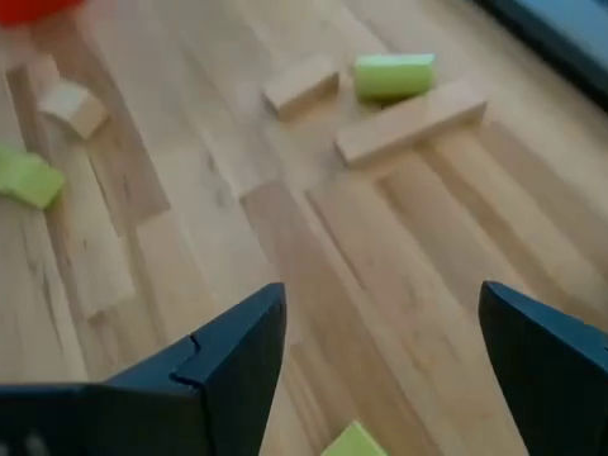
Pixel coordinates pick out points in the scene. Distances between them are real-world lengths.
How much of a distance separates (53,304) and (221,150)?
15.9cm

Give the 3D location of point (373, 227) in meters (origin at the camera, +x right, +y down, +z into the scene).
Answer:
(0.049, 0.000, 0.285)

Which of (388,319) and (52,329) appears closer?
(388,319)

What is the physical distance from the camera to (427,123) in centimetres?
29.9

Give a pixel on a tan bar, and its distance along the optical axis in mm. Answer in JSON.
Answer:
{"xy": [411, 123], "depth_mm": 301}

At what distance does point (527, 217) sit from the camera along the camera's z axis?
27.0 cm

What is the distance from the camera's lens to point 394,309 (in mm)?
257

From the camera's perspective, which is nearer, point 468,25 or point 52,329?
point 52,329

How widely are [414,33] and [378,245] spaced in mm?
212

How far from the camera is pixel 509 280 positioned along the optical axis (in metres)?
0.253

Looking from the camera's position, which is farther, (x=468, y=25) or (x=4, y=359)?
(x=468, y=25)

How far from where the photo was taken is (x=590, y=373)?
59mm

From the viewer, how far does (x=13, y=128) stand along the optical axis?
381 mm

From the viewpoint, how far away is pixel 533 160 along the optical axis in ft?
0.945

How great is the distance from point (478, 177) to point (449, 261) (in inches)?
2.79

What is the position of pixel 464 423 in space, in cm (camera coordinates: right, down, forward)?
(9.1, 11.1, 22.2)

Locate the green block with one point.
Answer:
(354, 440)

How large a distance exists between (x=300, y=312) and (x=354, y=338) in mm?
38

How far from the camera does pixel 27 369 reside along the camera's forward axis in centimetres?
27.9
